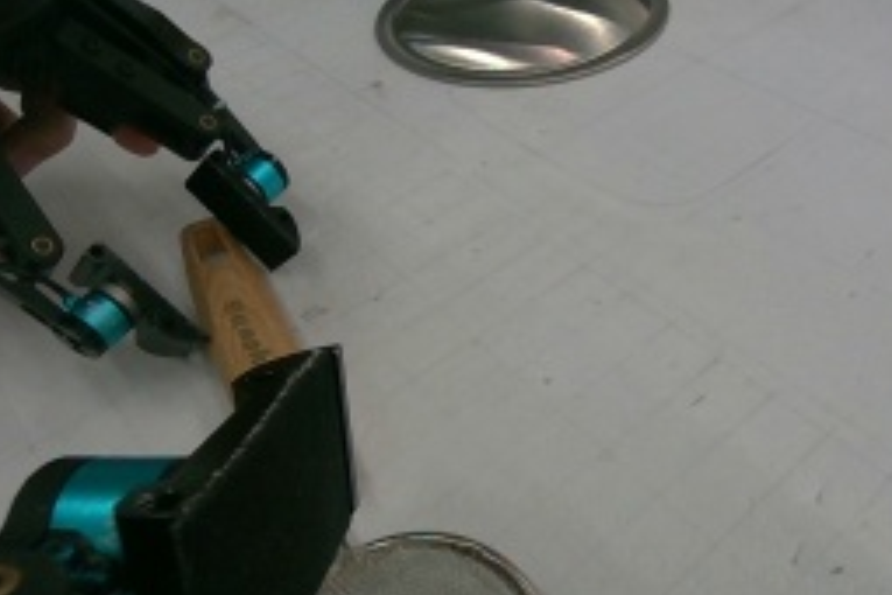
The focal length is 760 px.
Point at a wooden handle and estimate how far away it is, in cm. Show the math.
Location: (243, 316)
Endpoints: (198, 310), (264, 278)
Apparent size = sqrt((264 - 198)^2 + (310 - 278)^2) = 73 px
Real size ≈ 2.1 cm
Distance = focal length * real size / apparent size = 760 * 2.1 / 73 = 21.9 cm
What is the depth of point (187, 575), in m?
0.060
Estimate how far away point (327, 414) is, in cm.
9.0
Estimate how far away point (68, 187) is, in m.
0.305
